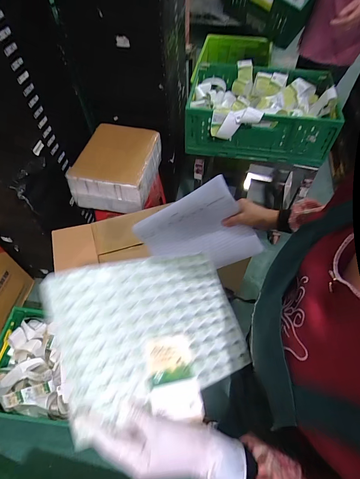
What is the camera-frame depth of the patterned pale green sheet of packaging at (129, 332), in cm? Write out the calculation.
Opposite edges: (62, 389), (247, 346)
Actual size parallel to the image plane ≈ 27.8 cm
Apparent size = √((247 - 62)² + (389 - 346)²) = 190 px
Focal length ≈ 270 px
Distance = focal length × actual size / apparent size = 270 × 27.8 / 190 = 39.5 cm
